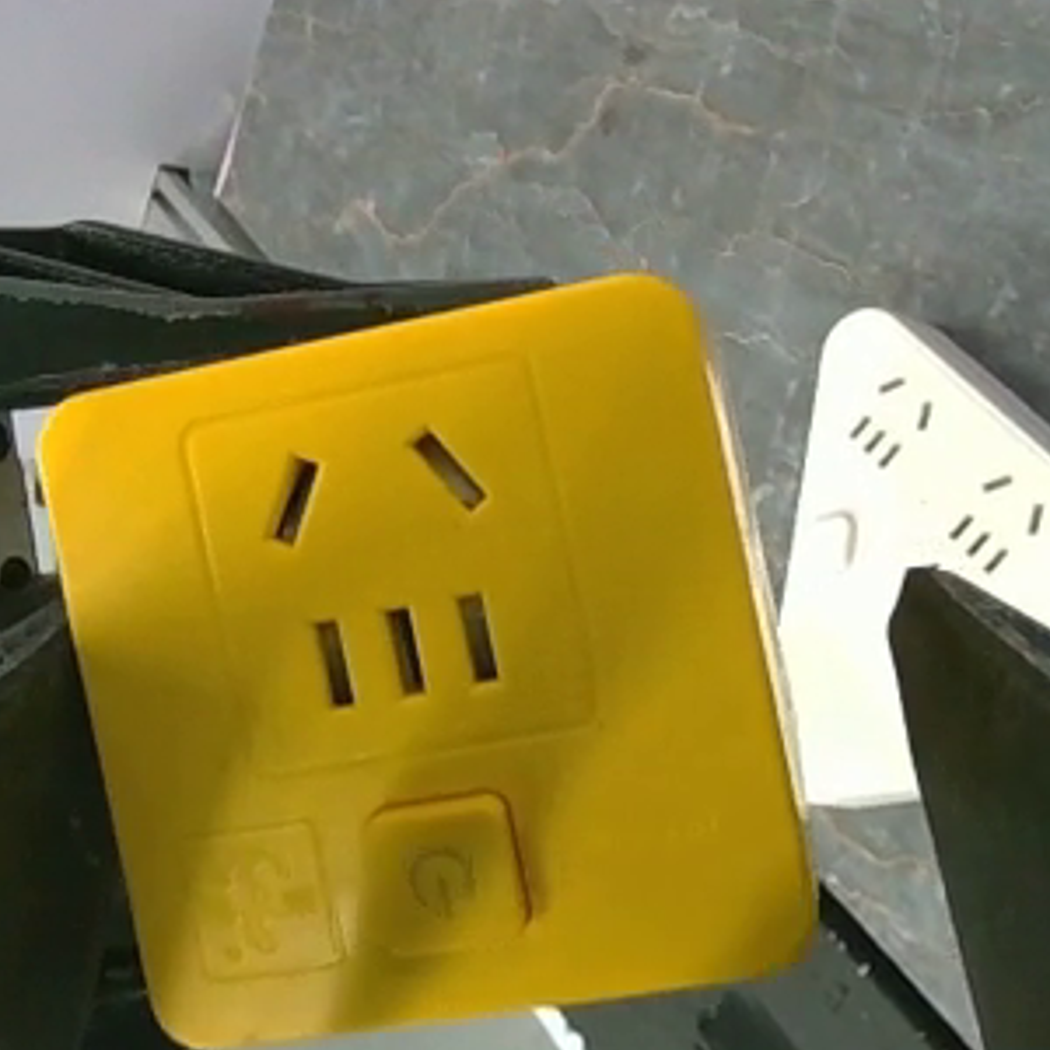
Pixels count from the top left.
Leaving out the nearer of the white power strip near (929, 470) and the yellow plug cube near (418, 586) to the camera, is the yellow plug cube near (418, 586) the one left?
No

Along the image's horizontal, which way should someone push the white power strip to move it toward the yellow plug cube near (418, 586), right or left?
Left

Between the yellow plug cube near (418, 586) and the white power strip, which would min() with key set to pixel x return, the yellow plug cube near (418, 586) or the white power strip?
The yellow plug cube

